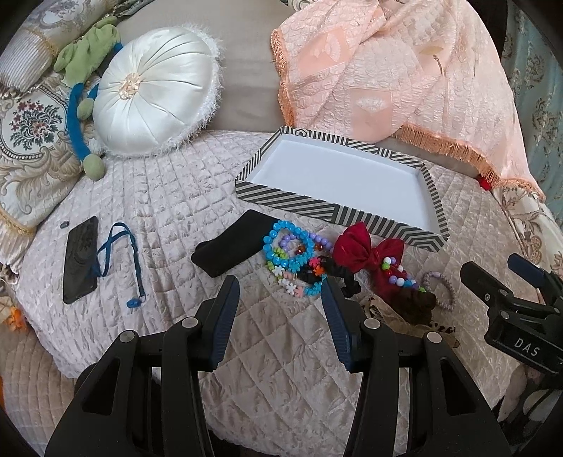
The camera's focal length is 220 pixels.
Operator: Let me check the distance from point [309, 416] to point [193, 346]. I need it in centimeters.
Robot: About 16.6 centimeters.
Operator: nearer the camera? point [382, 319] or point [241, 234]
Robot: Point [382, 319].
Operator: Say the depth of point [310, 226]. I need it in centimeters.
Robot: About 29.7 centimeters.
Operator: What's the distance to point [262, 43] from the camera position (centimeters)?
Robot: About 39.9 centimeters.
